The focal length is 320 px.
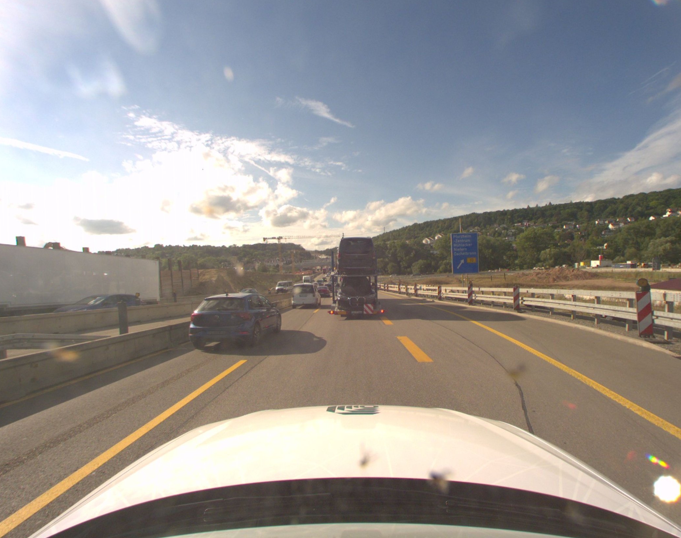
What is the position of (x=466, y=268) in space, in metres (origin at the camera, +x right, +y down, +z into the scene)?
(9.40, -0.01, 23.42)

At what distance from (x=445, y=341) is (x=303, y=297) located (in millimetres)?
15106

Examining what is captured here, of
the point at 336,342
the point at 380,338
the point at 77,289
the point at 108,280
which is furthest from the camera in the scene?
the point at 108,280

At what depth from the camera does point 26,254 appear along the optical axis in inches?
662

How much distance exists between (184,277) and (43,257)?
3451 cm

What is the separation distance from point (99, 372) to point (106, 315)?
1049 cm

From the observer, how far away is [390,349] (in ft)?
24.1

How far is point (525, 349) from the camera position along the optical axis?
686 cm

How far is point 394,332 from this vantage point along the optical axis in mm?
10032

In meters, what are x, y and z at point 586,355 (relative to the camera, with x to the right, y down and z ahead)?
(5.03, 1.74, 6.25)

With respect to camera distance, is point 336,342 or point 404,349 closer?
point 404,349

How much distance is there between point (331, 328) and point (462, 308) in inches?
391

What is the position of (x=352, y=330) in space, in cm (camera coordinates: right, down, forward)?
(43, 211, 1091)

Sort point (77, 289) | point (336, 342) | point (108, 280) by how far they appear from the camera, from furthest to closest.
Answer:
point (108, 280) > point (77, 289) > point (336, 342)

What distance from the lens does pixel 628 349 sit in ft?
22.0

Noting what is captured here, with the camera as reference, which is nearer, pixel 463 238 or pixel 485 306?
pixel 485 306

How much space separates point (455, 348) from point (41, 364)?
7.93m

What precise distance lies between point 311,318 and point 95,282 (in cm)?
1502

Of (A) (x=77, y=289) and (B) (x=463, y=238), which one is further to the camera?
(B) (x=463, y=238)

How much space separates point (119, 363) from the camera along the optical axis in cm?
686

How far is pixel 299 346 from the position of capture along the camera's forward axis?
824 cm

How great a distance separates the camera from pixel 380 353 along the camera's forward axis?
694cm

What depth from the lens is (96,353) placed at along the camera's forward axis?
637 centimetres
